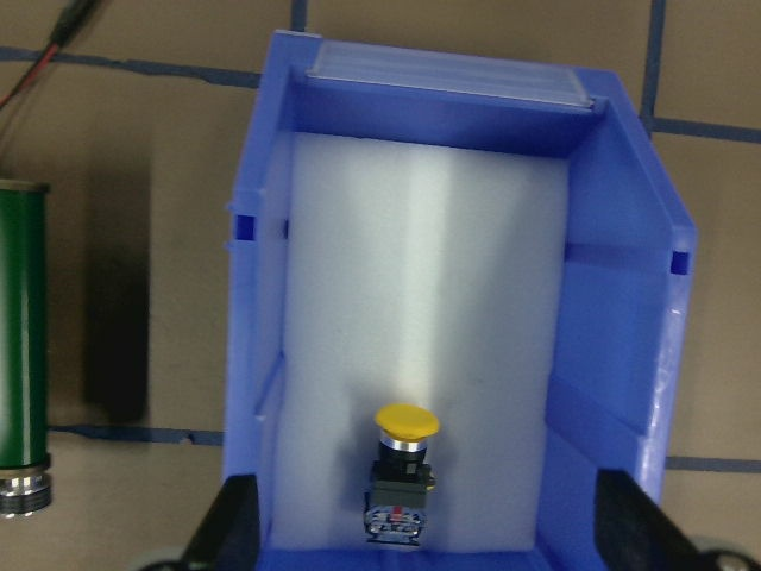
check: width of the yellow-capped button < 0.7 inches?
no
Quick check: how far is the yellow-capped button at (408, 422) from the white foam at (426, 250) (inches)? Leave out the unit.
4.1
